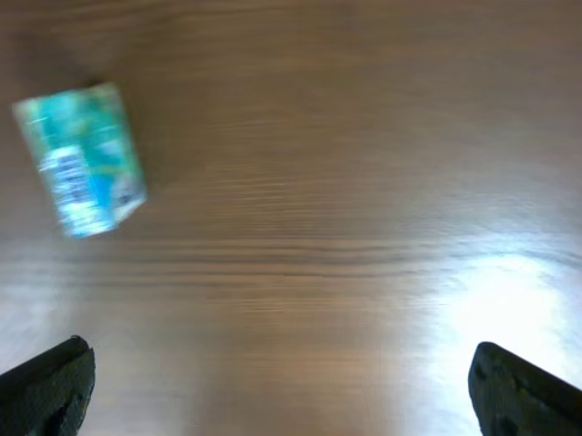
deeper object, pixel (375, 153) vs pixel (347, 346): pixel (347, 346)
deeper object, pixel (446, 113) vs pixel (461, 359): pixel (461, 359)
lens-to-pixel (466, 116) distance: 22 centimeters
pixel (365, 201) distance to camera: 25 centimeters
